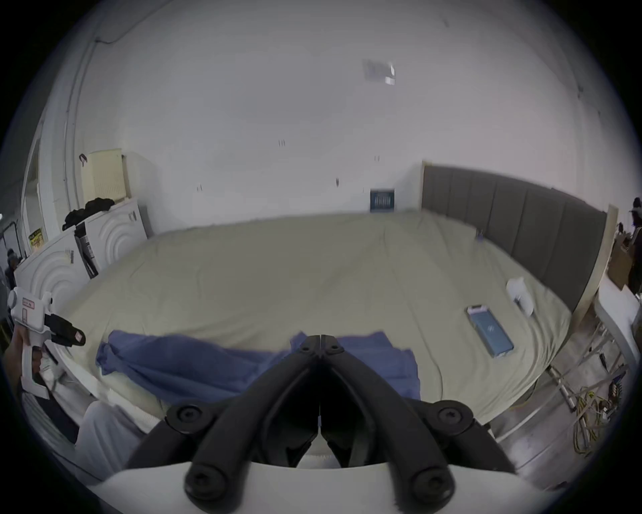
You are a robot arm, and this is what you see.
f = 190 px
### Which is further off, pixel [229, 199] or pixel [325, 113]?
pixel [229, 199]

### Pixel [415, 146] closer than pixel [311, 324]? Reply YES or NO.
NO

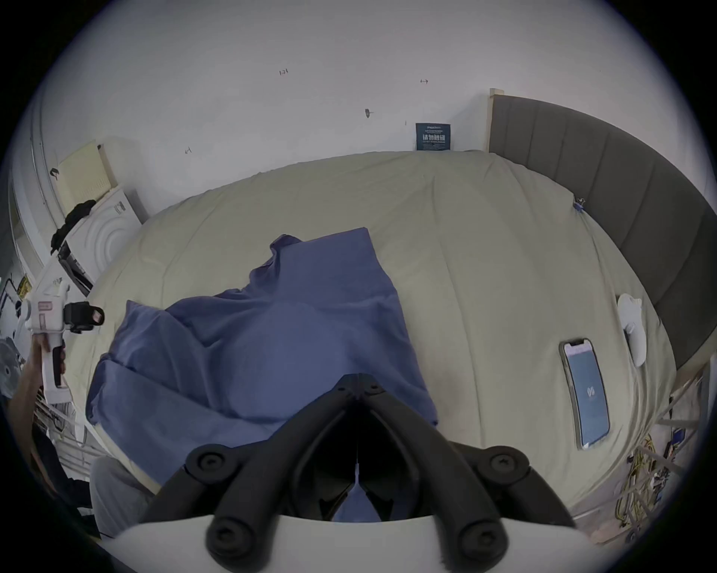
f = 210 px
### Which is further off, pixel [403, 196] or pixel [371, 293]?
pixel [403, 196]

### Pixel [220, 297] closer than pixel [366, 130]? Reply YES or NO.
YES

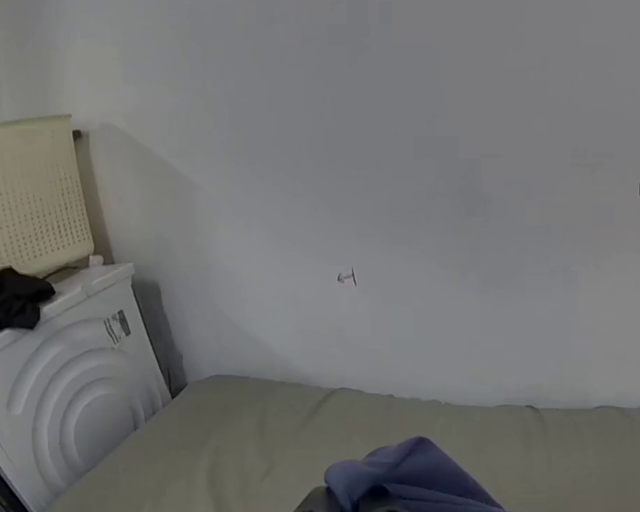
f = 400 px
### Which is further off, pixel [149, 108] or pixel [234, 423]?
pixel [149, 108]

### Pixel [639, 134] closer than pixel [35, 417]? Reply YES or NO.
YES

